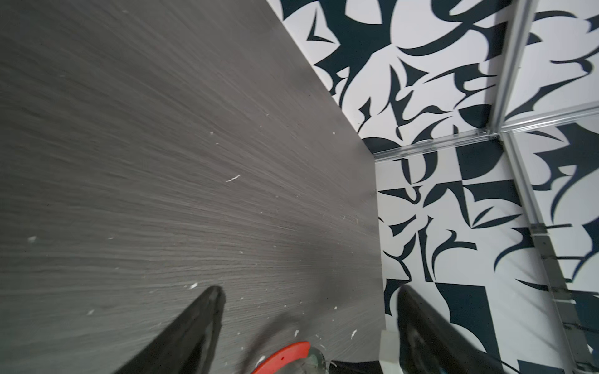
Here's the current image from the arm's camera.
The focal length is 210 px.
Subtracting the depth of the spot at pixel (246, 222) from that of the spot at pixel (464, 70) gives 28.4cm.
Subtracting the depth of the spot at pixel (282, 255) from that of the spot at pixel (273, 34) gives 7.2cm.
Subtracting the depth of the spot at pixel (351, 271) from that of the spot at pixel (550, 215) gives 9.0cm.
The range from the camera to the spot at pixel (69, 194) is 14.6cm.
